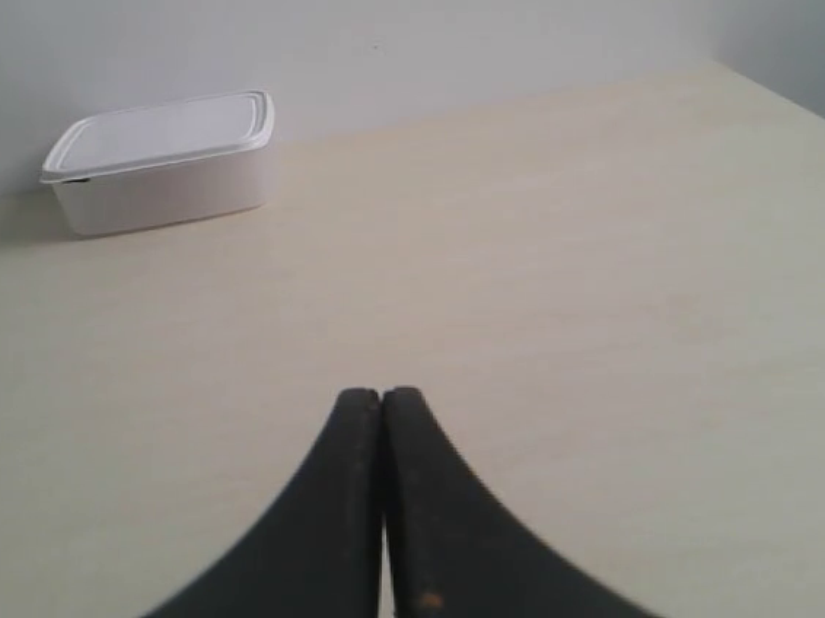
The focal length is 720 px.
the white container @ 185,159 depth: 58.7cm
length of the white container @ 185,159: 18.0cm
